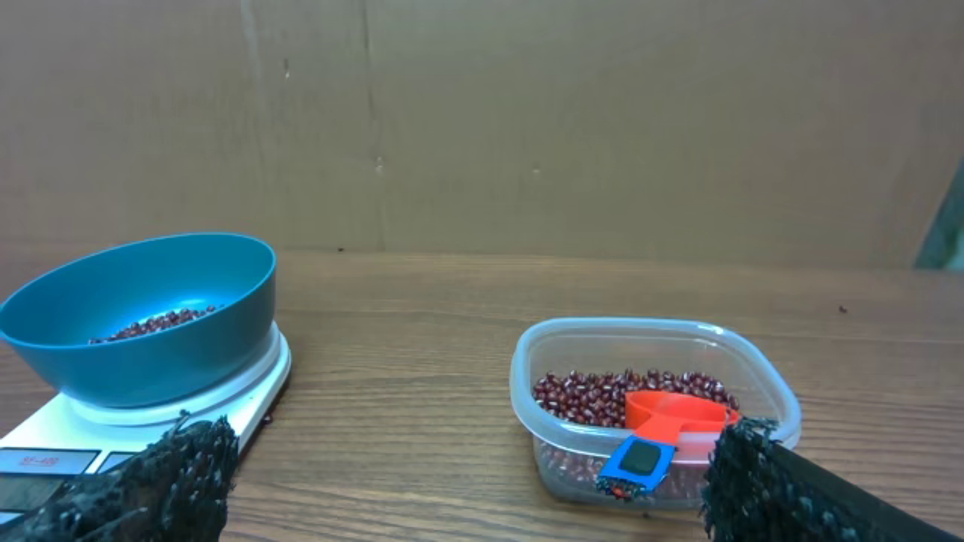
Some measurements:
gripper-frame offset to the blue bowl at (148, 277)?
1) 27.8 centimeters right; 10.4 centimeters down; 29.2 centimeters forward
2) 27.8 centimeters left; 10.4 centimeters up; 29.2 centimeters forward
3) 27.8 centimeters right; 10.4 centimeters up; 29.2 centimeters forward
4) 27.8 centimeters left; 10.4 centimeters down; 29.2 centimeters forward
4

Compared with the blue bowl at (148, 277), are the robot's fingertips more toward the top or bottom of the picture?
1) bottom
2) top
1

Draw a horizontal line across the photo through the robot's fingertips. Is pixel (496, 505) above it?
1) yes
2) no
2

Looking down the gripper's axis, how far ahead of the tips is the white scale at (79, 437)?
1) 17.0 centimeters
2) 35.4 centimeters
1

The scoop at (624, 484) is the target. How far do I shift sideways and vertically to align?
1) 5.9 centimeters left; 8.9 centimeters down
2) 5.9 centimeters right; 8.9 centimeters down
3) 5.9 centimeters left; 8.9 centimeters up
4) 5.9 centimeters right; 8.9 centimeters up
2

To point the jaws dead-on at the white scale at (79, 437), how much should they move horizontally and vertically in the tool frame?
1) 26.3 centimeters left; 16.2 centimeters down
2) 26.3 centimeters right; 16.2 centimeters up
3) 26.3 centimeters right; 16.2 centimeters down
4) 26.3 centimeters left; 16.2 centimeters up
1

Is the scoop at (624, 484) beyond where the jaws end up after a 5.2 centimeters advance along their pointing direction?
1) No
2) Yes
2

